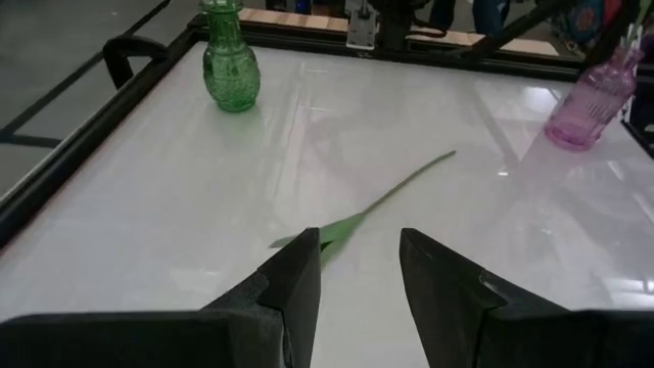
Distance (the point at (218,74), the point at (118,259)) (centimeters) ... 24.6
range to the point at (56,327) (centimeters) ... 3.5
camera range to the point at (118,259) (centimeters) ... 29.9
